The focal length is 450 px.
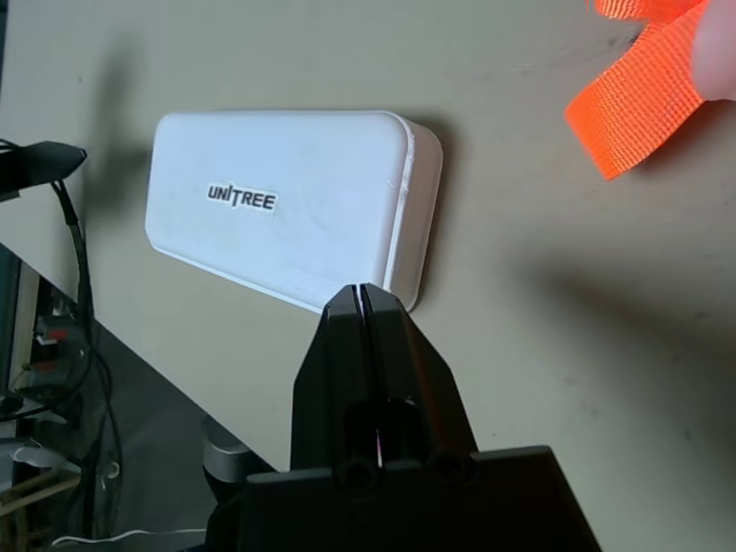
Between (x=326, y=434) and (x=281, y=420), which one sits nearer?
(x=326, y=434)

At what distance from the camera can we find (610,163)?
0.151 metres

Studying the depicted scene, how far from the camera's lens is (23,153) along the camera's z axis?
1.245 ft

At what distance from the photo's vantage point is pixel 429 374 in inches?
3.69

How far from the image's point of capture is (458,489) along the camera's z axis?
0.215ft

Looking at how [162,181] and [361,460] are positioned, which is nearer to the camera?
[361,460]

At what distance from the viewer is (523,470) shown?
0.222 feet

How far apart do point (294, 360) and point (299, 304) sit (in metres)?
0.063

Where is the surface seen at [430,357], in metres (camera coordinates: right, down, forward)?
(0.015, 0.018, 0.100)

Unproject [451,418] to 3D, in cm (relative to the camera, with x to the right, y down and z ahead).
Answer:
(1.7, 2.7, 8.4)

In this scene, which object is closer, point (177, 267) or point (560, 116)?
point (560, 116)

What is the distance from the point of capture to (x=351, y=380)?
0.298 feet

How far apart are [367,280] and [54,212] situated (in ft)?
1.658

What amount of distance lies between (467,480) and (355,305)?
59mm

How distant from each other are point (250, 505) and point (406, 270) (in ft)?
0.499

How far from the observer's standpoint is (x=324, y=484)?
0.067m

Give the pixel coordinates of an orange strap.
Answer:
[638, 102]

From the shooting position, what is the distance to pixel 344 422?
0.272 ft
